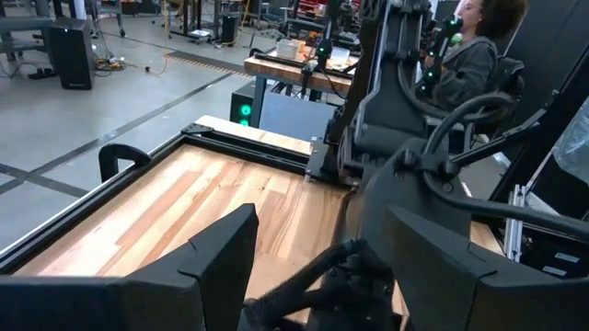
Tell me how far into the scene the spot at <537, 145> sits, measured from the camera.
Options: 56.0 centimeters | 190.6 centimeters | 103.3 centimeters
56.0 centimeters
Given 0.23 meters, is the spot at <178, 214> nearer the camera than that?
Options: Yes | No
No
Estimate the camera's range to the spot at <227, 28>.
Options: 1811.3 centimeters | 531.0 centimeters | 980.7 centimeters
531.0 centimeters
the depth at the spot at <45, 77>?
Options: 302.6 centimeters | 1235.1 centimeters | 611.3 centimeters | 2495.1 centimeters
302.6 centimeters
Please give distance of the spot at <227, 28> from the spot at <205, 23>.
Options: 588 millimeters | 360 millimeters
588 millimeters
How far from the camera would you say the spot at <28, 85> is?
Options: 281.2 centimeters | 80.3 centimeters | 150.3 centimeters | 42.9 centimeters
281.2 centimeters
